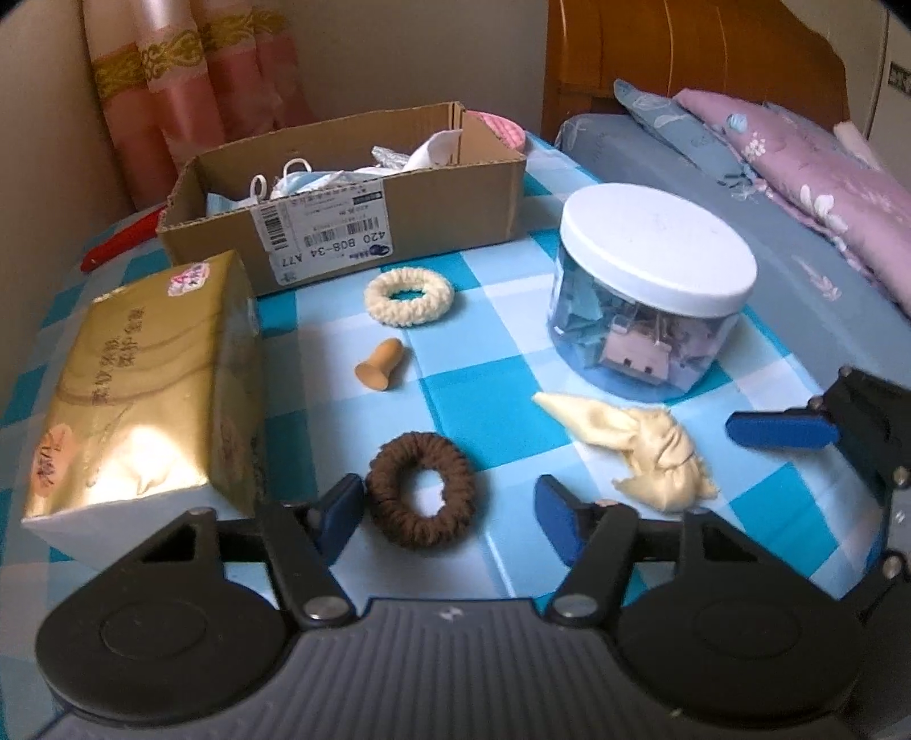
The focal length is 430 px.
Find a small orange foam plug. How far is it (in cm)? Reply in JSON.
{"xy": [380, 370], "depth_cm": 19.5}
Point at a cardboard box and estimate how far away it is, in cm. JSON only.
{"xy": [398, 210], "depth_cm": 23.7}
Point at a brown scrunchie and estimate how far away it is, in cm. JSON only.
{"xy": [421, 489], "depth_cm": 16.8}
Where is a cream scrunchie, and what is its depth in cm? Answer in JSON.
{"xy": [409, 296], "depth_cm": 24.5}
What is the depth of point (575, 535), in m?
0.107
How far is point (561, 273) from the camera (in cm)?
19.3
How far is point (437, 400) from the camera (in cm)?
19.9
